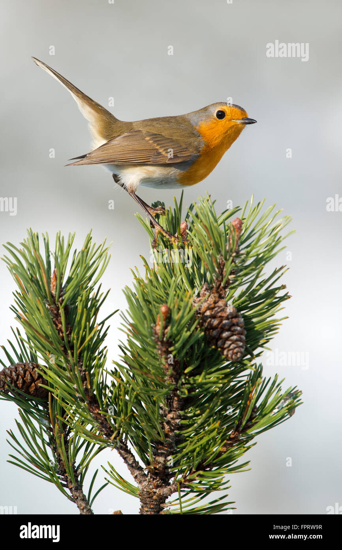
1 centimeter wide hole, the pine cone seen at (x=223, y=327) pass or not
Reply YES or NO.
NO
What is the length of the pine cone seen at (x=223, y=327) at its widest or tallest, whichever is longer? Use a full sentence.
The longest visible dimension of the pine cone seen at (x=223, y=327) is 4.0 centimeters.
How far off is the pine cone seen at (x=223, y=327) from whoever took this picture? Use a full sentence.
Relative to the camera, the pine cone seen at (x=223, y=327) sits at a depth of 32.3 centimeters.
